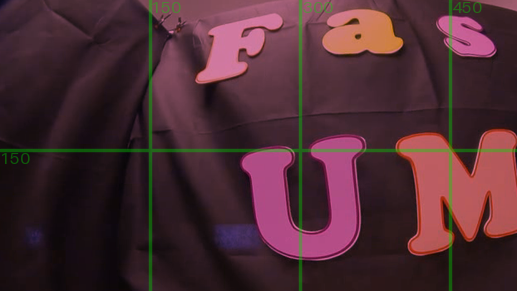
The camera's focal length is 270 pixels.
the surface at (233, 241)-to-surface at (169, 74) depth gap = 255 mm
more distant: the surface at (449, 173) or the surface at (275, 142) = The surface at (275, 142)
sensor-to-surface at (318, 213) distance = 574 mm
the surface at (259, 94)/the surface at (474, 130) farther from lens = The surface at (259, 94)
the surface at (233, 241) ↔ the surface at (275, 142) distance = 301 mm
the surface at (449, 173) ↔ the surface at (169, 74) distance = 916 mm
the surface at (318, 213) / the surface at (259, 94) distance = 403 mm
